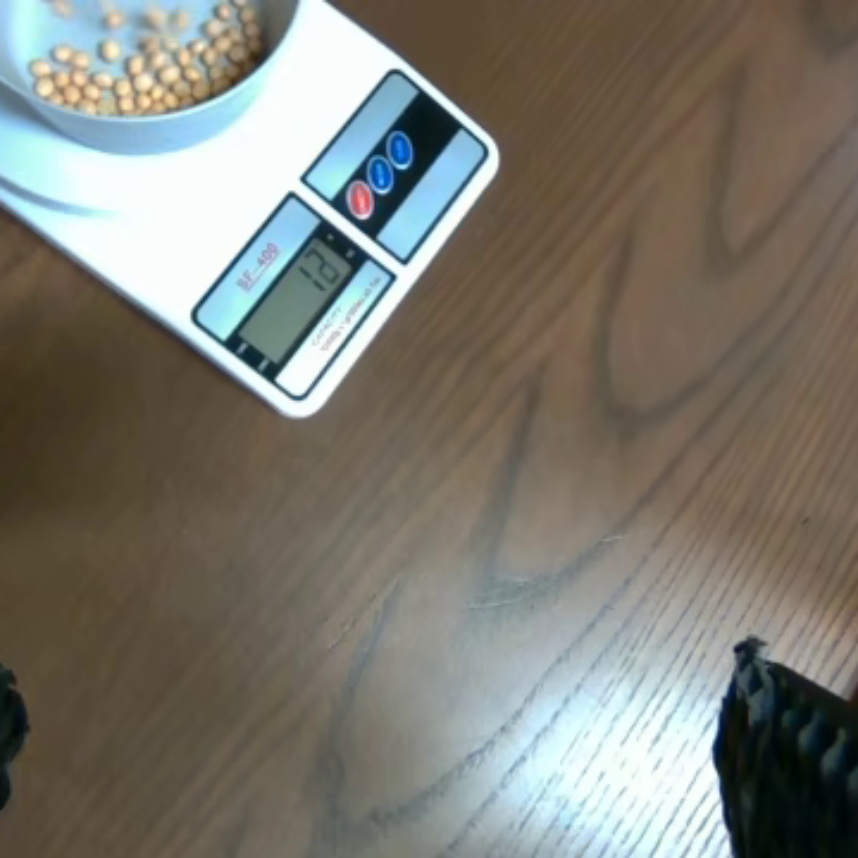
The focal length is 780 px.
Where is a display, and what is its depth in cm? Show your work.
Pixel: (308, 284)
Endpoints: (258, 348), (334, 250)
Apparent span = √((334 − 258)² + (348 − 250)²) = 124 px
True span ≈ 5.1 cm
Depth = focal length × true span / apparent span = 780 × 5.1 / 124 = 32.1 cm
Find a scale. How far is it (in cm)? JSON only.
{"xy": [265, 234], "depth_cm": 30.9}
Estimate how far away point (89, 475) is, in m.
0.305
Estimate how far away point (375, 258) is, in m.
0.320
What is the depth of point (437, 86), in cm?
35.5
